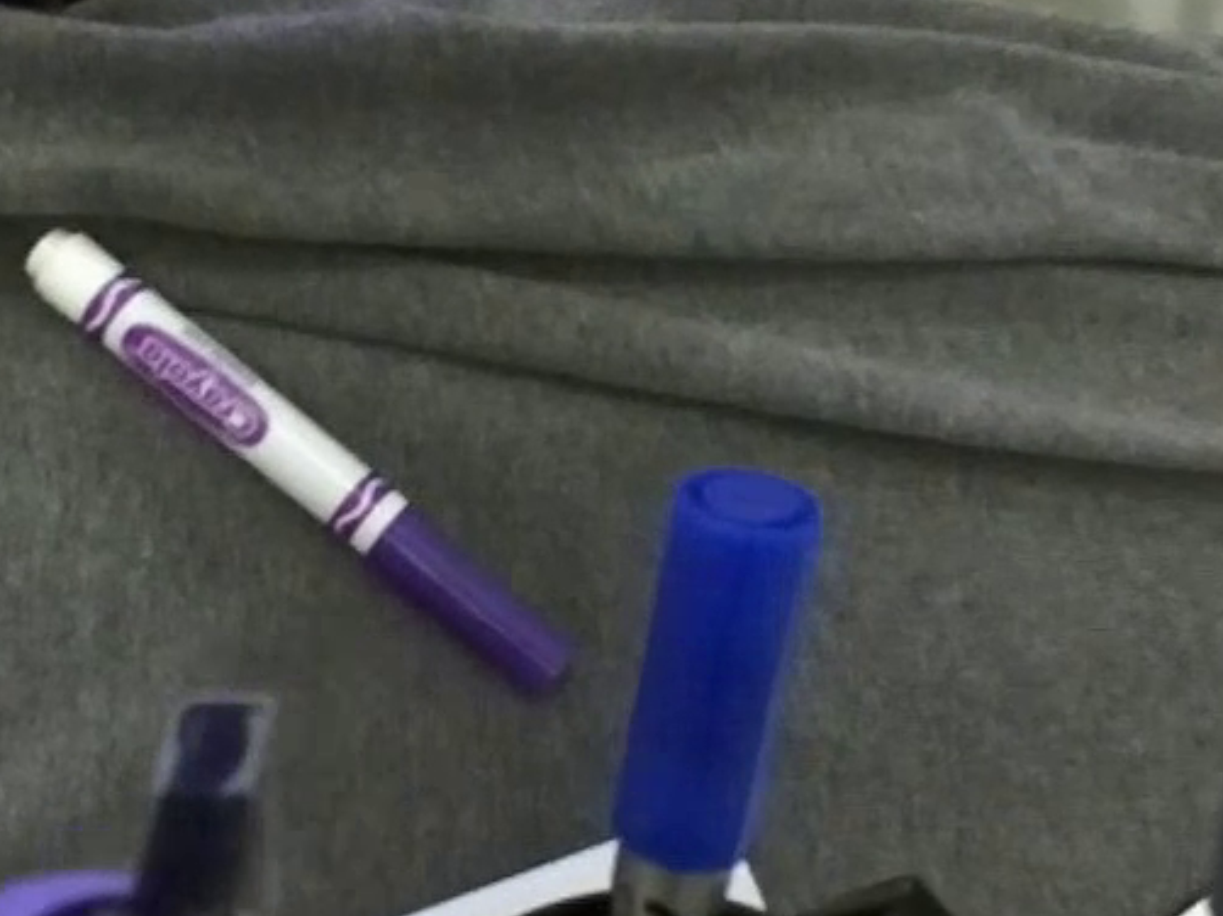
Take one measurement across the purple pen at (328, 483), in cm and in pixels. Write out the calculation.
Actual size ≈ 13.7 cm
Endpoints: (38, 246), (560, 673)
Size in pixels = sqrt((560 - 38)^2 + (673 - 246)^2) = 674 px
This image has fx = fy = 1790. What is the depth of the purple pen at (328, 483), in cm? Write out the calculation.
Depth = focal length * actual size / size in pixels = 1790 * 13.7 / 674 = 36.4 cm
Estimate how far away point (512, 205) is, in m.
0.382
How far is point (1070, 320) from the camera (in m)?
0.408
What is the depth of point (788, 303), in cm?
39.8
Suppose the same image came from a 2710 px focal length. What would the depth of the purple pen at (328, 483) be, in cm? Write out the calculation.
Depth = focal length * actual size / size in pixels = 2710 * 13.7 / 674 = 55.1 cm
